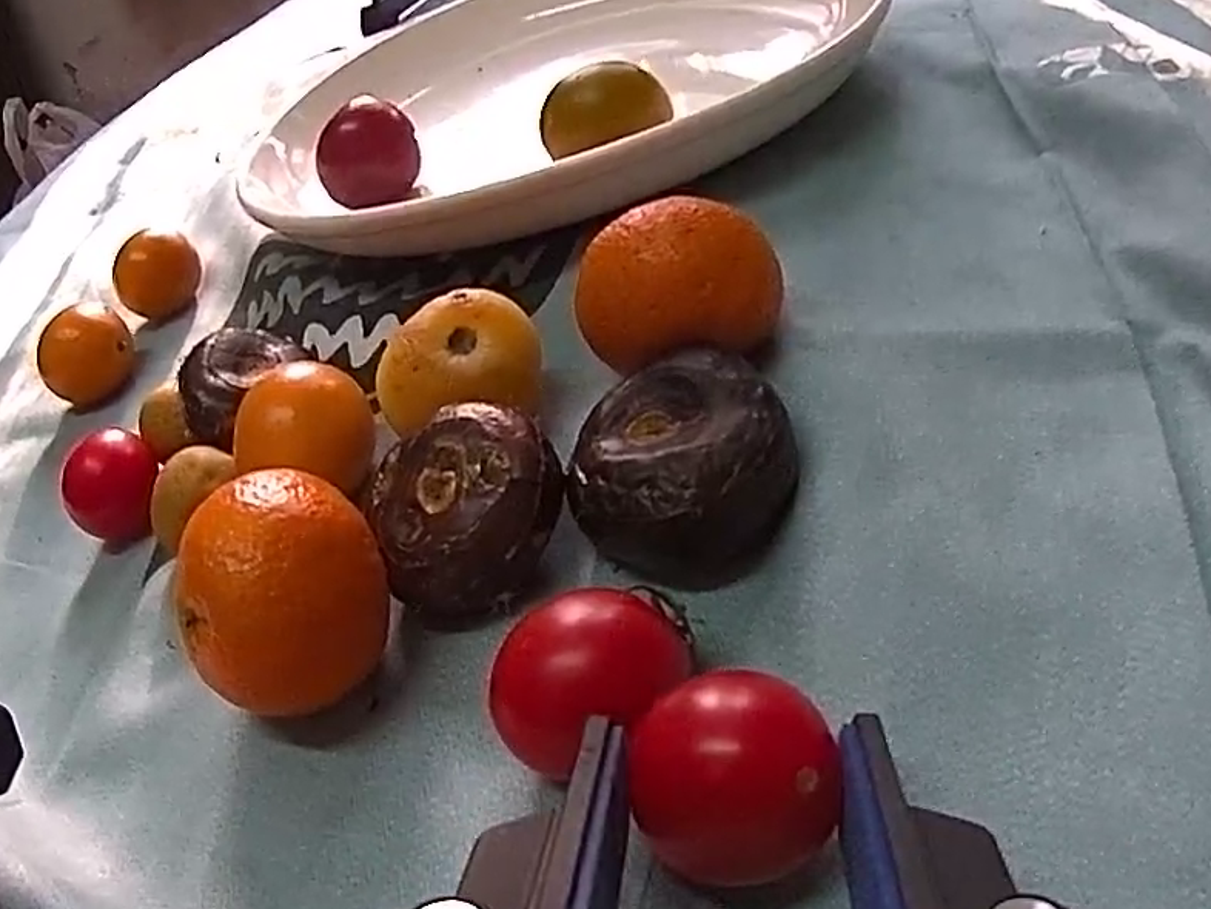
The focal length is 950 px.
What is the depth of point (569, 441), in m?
0.209
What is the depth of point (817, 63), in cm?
25.5
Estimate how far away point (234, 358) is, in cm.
22.9
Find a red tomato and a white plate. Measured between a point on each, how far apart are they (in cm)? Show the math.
Red tomato: pixel (731, 755), depth ≈ 11.4 cm
White plate: pixel (755, 25), depth ≈ 35.5 cm
Gap across the image ≈ 22.9 cm
Depth gap = 35.5 − 11.4 = 24.1 cm
Total distance = √(gap across the image² + depth gap²) = √(22.9² + 24.1²) = 33.2 cm
